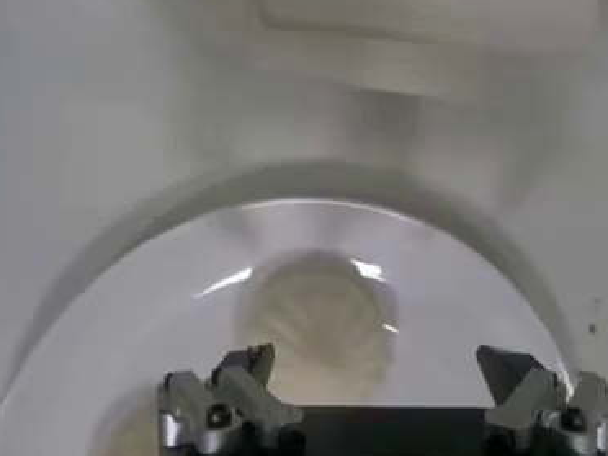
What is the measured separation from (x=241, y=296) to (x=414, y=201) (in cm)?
11.2

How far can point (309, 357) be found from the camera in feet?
0.96

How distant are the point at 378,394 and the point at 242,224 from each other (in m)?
0.12

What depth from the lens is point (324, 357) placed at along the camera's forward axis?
293 mm

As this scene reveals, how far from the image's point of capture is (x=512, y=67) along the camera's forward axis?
31.6 cm

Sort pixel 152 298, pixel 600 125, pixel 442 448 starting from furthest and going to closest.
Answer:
pixel 600 125 → pixel 152 298 → pixel 442 448

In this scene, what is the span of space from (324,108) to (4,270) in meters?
0.19

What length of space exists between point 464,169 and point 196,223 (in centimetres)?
15.6

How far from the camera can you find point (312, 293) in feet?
0.95

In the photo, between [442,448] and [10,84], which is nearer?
[442,448]

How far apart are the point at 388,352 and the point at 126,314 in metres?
0.14

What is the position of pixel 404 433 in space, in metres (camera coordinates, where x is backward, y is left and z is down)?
(-0.148, -0.028, 0.058)

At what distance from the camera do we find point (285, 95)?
30.5 cm

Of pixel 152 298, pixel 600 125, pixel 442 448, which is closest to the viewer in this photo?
pixel 442 448

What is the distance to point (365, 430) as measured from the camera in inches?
5.94

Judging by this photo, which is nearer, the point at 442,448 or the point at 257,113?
the point at 442,448

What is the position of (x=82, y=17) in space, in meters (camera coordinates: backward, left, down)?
(-0.299, 0.118, -0.113)

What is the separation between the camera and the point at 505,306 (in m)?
0.29

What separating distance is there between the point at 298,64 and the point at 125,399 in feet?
0.66

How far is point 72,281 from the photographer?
0.29m

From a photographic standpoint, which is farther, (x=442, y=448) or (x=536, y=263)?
(x=536, y=263)

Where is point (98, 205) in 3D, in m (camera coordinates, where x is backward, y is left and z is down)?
(-0.294, 0.108, -0.012)

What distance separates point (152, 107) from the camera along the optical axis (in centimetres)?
29.9
